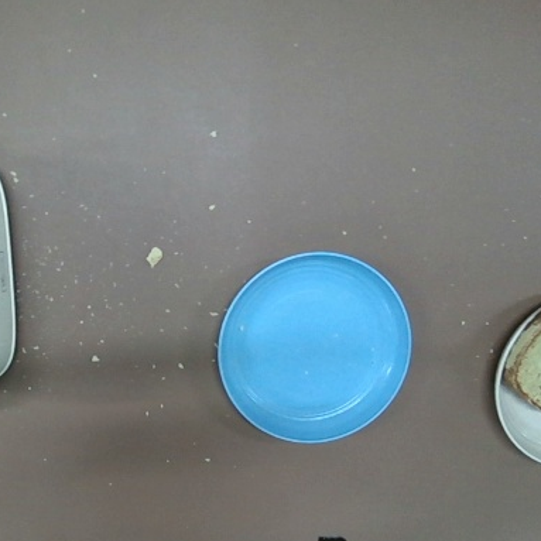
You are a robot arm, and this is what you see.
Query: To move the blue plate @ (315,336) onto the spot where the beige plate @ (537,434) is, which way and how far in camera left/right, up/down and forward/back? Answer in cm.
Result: Right: 25.2 cm / down: 10.7 cm / forward: 2.5 cm
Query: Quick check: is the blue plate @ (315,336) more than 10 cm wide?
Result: Yes
